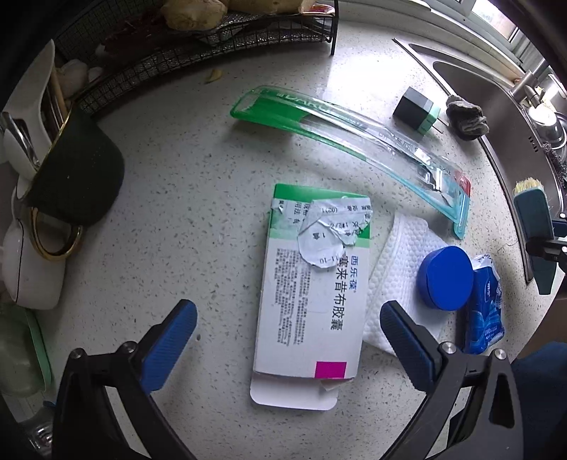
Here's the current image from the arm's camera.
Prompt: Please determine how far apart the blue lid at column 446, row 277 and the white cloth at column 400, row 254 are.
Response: The direct distance between the blue lid at column 446, row 277 and the white cloth at column 400, row 254 works out to 0.038 m.

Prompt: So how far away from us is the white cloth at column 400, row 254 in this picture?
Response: The camera sees the white cloth at column 400, row 254 at a depth of 0.138 m.

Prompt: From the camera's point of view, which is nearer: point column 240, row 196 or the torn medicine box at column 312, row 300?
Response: Of point column 240, row 196 and the torn medicine box at column 312, row 300, the lower depth value goes to the torn medicine box at column 312, row 300.

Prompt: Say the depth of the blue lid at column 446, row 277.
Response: In this image, the depth of the blue lid at column 446, row 277 is roughly 0.111 m.

